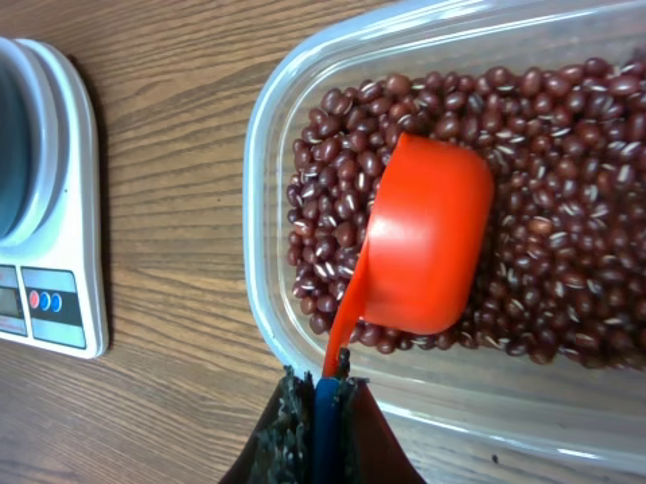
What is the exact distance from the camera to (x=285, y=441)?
0.064 metres

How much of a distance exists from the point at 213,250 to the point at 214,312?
0.036 metres

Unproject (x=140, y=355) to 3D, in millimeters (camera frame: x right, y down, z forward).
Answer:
(-121, 75, 292)

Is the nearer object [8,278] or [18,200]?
[18,200]

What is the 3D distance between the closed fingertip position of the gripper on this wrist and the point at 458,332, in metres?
0.070

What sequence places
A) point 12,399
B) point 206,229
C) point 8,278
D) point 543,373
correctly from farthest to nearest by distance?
point 12,399 > point 8,278 > point 206,229 > point 543,373

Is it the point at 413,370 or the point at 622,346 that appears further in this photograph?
the point at 413,370

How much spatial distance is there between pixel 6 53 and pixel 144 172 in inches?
4.46

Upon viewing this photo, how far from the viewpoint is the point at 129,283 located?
29.4cm

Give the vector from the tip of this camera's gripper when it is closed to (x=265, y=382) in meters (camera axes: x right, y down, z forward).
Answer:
(-0.034, 0.043, 0.145)

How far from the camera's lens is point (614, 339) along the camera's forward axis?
125 mm

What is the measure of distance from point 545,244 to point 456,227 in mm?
34

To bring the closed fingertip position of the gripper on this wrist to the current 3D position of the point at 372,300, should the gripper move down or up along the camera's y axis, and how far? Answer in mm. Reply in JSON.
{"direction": "up", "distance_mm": 18}

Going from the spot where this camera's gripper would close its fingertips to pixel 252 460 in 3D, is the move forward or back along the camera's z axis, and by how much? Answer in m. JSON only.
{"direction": "back", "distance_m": 0.035}

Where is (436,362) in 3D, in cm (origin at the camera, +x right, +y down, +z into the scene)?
(5.0, 5.3, 19.2)

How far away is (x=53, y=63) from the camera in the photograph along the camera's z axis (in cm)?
28.5

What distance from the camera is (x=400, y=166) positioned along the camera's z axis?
0.123 metres

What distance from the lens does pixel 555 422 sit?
6.64 inches

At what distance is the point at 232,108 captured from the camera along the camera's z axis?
24.4cm

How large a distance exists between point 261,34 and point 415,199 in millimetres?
162

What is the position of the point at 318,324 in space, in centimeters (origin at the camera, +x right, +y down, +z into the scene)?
(-0.1, 2.8, 14.9)

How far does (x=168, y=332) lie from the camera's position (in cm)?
27.7

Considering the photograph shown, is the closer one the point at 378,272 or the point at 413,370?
the point at 378,272

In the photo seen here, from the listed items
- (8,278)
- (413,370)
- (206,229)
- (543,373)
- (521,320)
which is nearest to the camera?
(521,320)

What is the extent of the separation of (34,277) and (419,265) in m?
0.303

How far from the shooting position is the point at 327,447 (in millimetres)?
70

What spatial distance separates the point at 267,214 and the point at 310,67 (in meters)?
0.049
